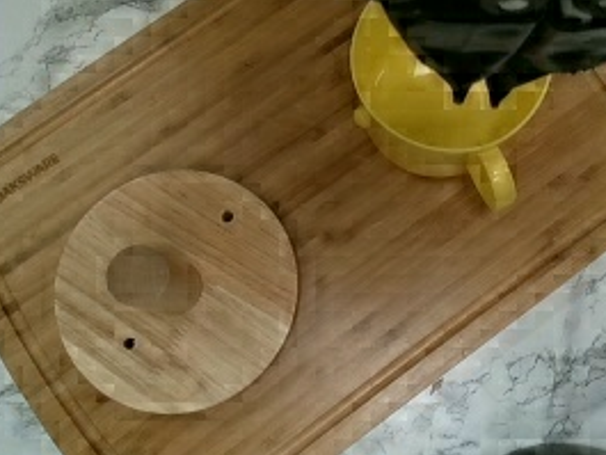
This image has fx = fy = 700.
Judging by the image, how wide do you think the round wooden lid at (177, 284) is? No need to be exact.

Roughly 141 millimetres.

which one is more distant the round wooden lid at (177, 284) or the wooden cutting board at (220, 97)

The wooden cutting board.

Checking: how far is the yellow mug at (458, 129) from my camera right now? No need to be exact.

Roughly 450 millimetres.

